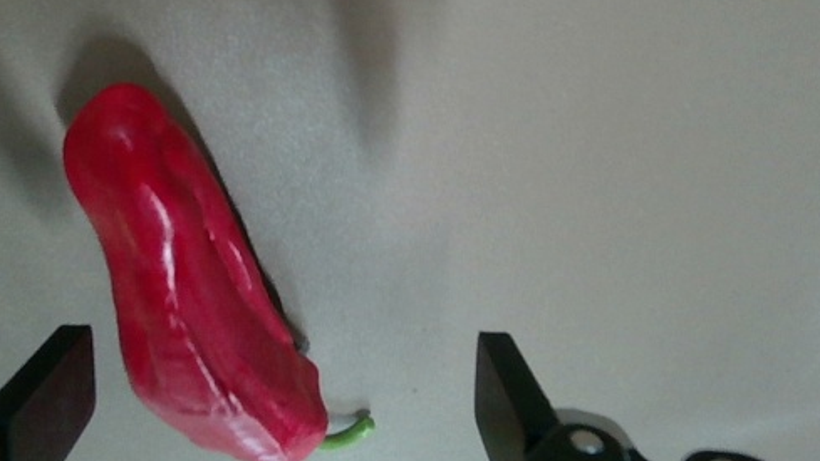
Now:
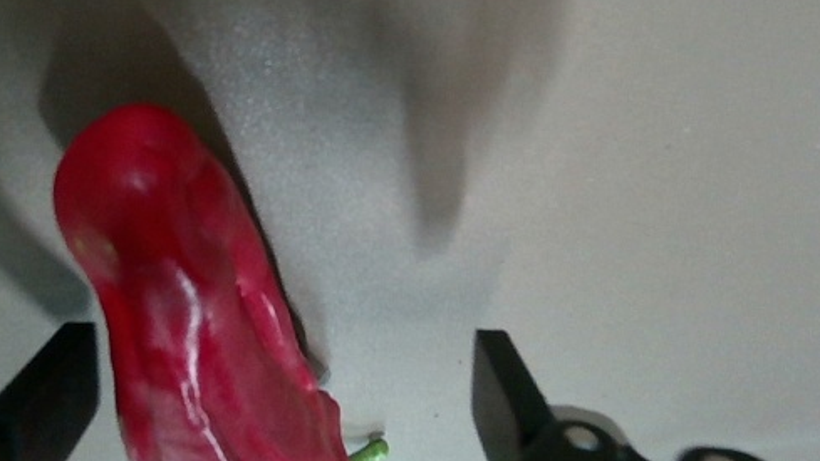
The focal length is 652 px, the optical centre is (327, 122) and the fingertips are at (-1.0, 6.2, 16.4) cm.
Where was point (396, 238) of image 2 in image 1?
[345, 206]
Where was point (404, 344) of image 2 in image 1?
[371, 312]
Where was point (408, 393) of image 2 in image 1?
[384, 365]
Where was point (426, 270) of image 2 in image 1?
[378, 237]
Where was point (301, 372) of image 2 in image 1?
[274, 322]
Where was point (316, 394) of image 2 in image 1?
[291, 347]
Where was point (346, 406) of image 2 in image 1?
[327, 376]
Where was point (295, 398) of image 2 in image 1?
[268, 340]
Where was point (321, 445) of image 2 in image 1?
[296, 387]
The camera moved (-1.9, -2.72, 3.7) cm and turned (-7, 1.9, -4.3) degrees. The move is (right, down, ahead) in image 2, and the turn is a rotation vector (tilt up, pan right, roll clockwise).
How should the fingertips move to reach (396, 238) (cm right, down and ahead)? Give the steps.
Same point in image 1: (345, 206)
Lens distortion: small
Without the rotation = (345, 206) rotated by (7, -1.9, 4.3) degrees = (320, 126)
Parallax in y = 126 − 238 = -112 px
Pixels from centre = 126 − 122 = 4 px
Depth = (focal length × move down − pixels from centre × move ahead) ÷ parallax = (652 × (-2.72) − 4 × 3.7) ÷ (-112) = (-1773.44 − 14.8) ÷ (-112) = -1788.24 ÷ (-112) = 16.0 cm
Right of the camera = (x − centre x) × depth ÷ focal length = (396 − 327) × 16.0 ÷ 652 = 1.7 cm
Down from the camera = (y − centre y) × depth ÷ focal length = (238 − 122) × 16.0 ÷ 652 = 2.8 cm
Offset = (right, down, depth) − fingertips = (1.7, 2.8, 16.0) − (-1.0, 6.2, 16.4) = (2.7, -3.4, -0.4) cm
If I closed now, would that point be between the fingertips? no
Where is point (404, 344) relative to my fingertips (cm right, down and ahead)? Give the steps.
Same point in image 1: (371, 312)
Lens distortion: small
Without the rotation = (371, 312) rotated by (7, -1.9, 4.3) degrees = (337, 230)
Parallax in y = 230 − 344 = -114 px
Pixels from centre = 230 − 122 = 108 px
Depth = (focal length × move down − pixels from centre × move ahead) ÷ parallax = (652 × (-2.72) − 108 × 3.7) ÷ (-114) = (-1773.44 − 399.6) ÷ (-114) = -2173.04 ÷ (-114) = 19.1 cm
Right of the camera = (x − centre x) × depth ÷ focal length = (404 − 327) × 19.1 ÷ 652 = 2.3 cm
Down from the camera = (y − centre y) × depth ÷ focal length = (344 − 122) × 19.1 ÷ 652 = 6.5 cm
Offset = (right, down, depth) − fingertips = (2.3, 6.5, 19.1) − (-1.0, 6.2, 16.4) = (3.3, 0.3, 2.7) cm
If I closed now, would that point be between the fingertips? no
